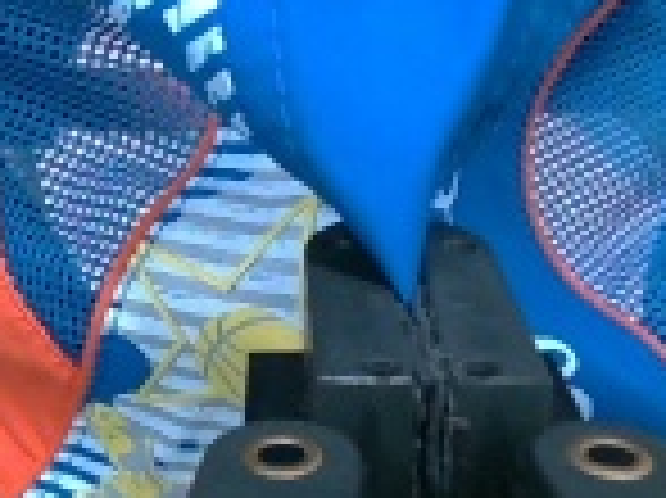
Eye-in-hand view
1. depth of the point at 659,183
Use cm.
about 13.9 centimetres
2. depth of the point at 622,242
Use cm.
about 13.7 centimetres
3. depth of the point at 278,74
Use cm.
about 11.1 centimetres
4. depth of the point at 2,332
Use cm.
about 14.1 centimetres
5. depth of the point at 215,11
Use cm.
about 11.2 centimetres
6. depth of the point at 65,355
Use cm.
about 13.9 centimetres
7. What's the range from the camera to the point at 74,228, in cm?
about 14.0 centimetres
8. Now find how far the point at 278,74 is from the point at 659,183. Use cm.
about 6.0 centimetres
